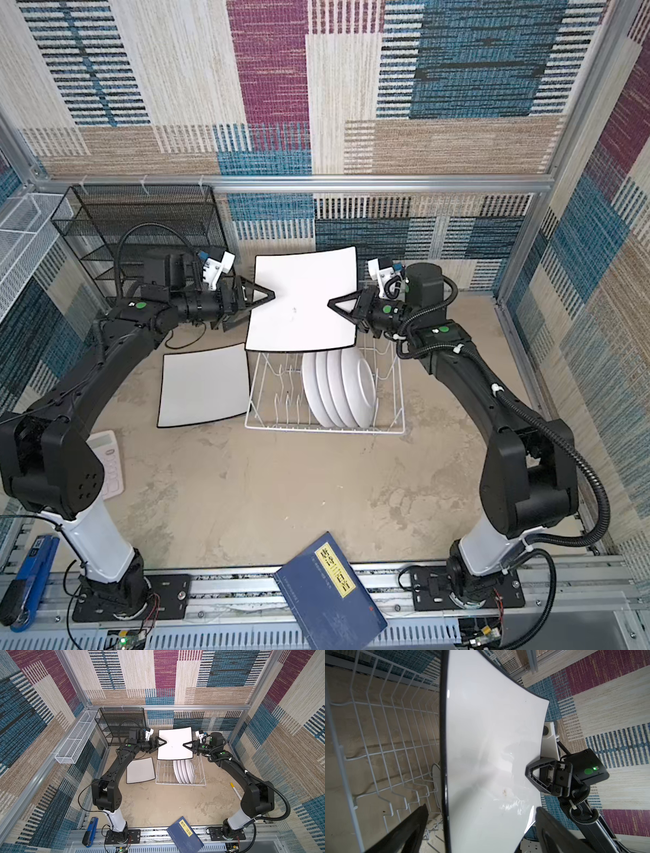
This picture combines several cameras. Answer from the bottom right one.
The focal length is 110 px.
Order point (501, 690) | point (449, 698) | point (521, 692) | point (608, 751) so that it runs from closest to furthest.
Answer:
point (449, 698) → point (501, 690) → point (521, 692) → point (608, 751)

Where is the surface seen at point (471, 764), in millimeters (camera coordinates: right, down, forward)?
(-7, 12, 91)

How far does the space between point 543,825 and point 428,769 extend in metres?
0.36

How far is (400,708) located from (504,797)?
0.38 m

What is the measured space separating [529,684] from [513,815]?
679mm

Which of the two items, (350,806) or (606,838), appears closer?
(350,806)

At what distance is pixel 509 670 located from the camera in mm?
613

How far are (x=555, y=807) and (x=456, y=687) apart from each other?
0.86 metres

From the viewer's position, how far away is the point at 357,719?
10.26 inches

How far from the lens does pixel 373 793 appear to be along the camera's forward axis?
24.9 centimetres

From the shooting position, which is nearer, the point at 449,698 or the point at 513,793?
the point at 449,698

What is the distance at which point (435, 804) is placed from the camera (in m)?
0.37

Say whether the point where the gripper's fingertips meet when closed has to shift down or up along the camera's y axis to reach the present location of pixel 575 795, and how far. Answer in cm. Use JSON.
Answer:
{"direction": "down", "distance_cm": 5.6}

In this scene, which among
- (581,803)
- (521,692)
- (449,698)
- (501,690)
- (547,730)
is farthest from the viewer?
(581,803)

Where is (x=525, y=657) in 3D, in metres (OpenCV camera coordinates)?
(0.215, -0.411, 0.547)

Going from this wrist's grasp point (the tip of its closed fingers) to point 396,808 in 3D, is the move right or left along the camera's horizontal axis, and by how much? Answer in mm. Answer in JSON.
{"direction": "left", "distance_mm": 211}

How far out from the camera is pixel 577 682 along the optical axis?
0.54 m

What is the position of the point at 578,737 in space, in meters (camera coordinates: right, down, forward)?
(0.495, -0.048, 0.574)

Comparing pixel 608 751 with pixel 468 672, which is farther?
pixel 608 751

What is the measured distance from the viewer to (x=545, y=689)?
0.61m

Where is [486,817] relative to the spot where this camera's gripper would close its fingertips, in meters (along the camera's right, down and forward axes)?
(0.007, 0.018, 0.026)

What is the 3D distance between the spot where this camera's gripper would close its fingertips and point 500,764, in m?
0.05

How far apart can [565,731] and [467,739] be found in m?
0.69

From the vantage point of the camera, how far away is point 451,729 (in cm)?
6.8

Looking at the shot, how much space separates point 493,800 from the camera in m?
0.13

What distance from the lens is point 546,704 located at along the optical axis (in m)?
0.20

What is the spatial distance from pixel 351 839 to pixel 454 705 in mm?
335
